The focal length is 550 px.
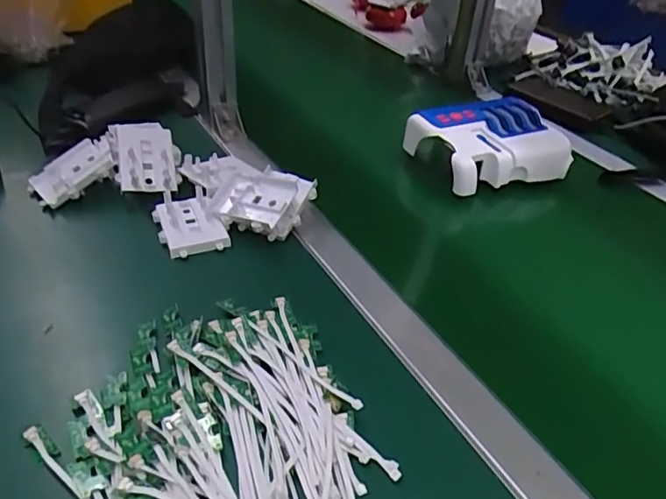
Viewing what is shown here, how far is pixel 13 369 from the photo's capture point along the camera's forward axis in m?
0.44

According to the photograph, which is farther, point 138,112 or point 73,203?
point 138,112

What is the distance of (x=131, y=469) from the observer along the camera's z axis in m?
0.36

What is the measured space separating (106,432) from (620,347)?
0.79 metres

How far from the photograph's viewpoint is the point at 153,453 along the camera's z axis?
37.1 cm

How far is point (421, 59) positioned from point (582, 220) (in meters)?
0.38

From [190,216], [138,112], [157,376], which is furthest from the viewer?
[138,112]

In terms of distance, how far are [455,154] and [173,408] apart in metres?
0.41

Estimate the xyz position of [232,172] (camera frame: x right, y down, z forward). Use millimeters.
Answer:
(-107, -82, 593)

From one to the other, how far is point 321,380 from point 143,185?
1.000ft

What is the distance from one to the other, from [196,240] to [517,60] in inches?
27.25

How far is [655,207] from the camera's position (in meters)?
0.74

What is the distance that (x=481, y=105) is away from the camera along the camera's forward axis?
69.9 centimetres

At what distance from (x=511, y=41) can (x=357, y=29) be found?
0.907ft

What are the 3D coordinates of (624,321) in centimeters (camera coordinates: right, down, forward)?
(44.9, 11.1, 85.4)

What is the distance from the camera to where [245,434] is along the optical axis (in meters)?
0.39

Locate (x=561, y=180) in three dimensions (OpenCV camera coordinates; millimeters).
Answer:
(281, -85, 682)

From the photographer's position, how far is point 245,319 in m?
0.46

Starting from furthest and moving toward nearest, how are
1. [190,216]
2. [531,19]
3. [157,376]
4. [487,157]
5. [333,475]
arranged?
[531,19], [487,157], [190,216], [157,376], [333,475]

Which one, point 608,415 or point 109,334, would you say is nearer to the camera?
point 109,334

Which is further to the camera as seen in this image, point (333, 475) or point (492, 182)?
point (492, 182)

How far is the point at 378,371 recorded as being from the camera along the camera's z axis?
0.60 m

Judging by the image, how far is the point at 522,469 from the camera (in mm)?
598
